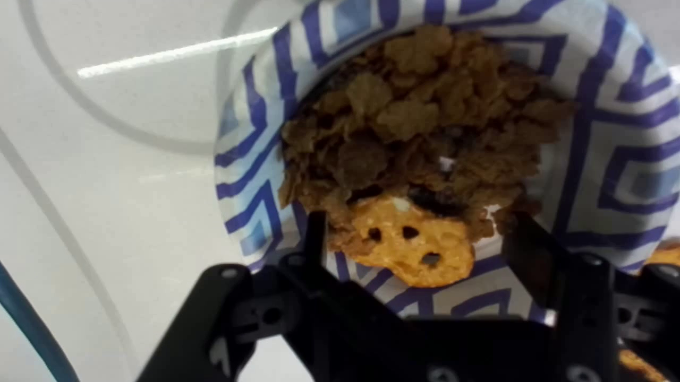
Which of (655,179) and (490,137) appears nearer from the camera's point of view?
(655,179)

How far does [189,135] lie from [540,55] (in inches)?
5.57

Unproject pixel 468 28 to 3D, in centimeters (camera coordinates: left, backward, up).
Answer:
(-3.7, -11.6, 4.9)

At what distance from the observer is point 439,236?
0.152m

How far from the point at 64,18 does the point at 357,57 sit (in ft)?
0.394

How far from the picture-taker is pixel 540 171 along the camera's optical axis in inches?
5.68

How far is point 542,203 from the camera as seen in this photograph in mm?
153

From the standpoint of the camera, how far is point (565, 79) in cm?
11.9

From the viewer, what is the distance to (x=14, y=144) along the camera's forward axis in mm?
189

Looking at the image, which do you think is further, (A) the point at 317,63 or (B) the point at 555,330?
(A) the point at 317,63

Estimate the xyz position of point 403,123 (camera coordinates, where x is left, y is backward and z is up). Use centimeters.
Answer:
(-2.1, -13.2, 2.3)

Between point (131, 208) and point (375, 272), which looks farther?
point (131, 208)

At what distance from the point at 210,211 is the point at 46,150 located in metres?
0.083

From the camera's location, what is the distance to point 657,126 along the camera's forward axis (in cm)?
10.8

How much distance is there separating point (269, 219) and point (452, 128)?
0.074 meters

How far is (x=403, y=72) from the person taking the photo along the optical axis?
12.6cm

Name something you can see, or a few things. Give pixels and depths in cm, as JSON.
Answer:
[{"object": "paper bowl", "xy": [251, 165], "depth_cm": 13.1}, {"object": "orange-brown pretzel crisp", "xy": [414, 241], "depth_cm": 15.5}]

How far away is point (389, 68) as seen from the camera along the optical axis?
0.417 ft
